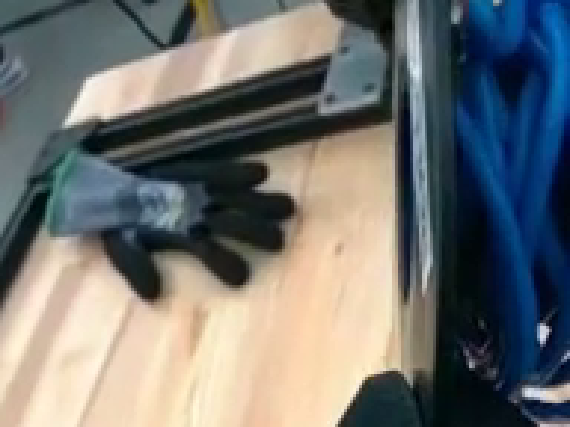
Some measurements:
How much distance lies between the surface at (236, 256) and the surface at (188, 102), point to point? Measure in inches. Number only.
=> 8.2
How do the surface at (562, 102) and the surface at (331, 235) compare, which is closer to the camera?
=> surface at (562, 102)
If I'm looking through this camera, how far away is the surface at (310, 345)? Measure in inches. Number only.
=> 22.5
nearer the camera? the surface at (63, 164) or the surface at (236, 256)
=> surface at (236, 256)
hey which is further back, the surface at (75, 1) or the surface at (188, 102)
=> surface at (75, 1)
